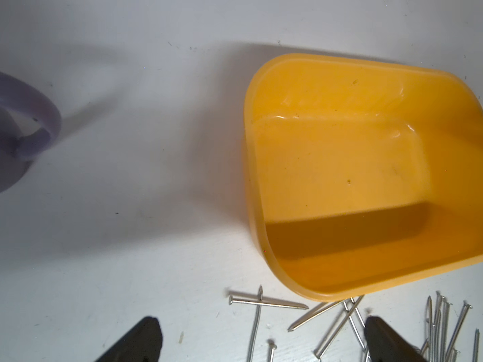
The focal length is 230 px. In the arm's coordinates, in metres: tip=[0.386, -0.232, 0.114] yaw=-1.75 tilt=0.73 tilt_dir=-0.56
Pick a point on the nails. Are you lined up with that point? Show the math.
Nails: at (268, 304)
Going straight down, the gripper lands at: (226, 286)
Gap right in the picture ≈ 0.035 m
Gap up in the picture ≈ -0.014 m
Picture right, in the arm's axes = (cos(yaw), sin(yaw)) = (cos(-1.75), sin(-1.75)) = (-0.178, -0.984)
Picture up, in the arm's axes = (-sin(yaw), cos(yaw)) = (0.984, -0.178)
Move = gap right × picture right + gap up × picture up = 0.035 × (-0.178, -0.984) + (-0.014) × (0.984, -0.178) = (-0.020, -0.032) m
Target = tip + move = (0.386, -0.232) + (-0.020, -0.032) = (0.366, -0.264) m
Distance to move = √((-0.020)² + (-0.032)²) = 0.038 m
Lined up (within 0.02 m)? 0.038 ≥ 0.02, so no
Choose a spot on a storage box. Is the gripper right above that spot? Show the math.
Storage box: at (364, 175)
Going straight down, the gripper lands at: (226, 286)
Gap right in the picture ≈ 0.144 m
Gap up in the picture ≈ 0.100 m
Picture right, in the arm's axes = (cos(yaw), sin(yaw)) = (cos(-1.75), sin(-1.75)) = (-0.178, -0.984)
Picture up, in the arm's axes = (-sin(yaw), cos(yaw)) = (0.984, -0.178)
Move = gap right × picture right + gap up × picture up = 0.144 × (-0.178, -0.984) + 0.100 × (0.984, -0.178) = (0.073, -0.159) m
Target = tip + move = (0.386, -0.232) + (0.073, -0.159) = (0.459, -0.391) m
Distance to move = √(0.073² + (-0.159)²) = 0.175 m
Lined up (within 0.02 m)? 0.175 ≥ 0.02, so no
